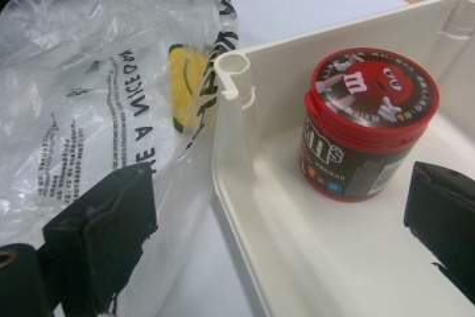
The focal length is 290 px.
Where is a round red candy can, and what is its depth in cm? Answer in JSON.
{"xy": [366, 126], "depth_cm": 13.3}
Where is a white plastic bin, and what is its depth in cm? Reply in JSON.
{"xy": [240, 172], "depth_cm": 17.9}
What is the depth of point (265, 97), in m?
0.18
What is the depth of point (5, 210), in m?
0.16
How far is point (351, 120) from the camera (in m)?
0.14
